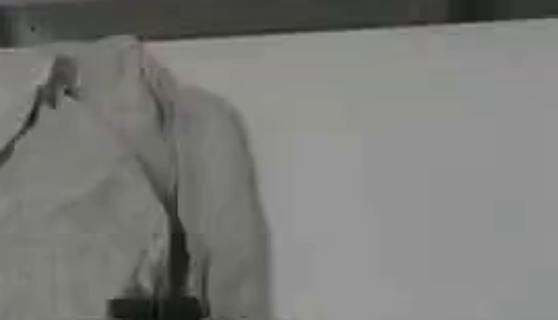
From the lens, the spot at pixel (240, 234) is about eleven inches away.
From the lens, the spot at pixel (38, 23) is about fifty-two inches away.
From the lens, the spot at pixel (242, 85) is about sixteen inches away.
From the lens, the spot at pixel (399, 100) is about sixteen inches away.
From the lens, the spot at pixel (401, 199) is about twelve inches away.
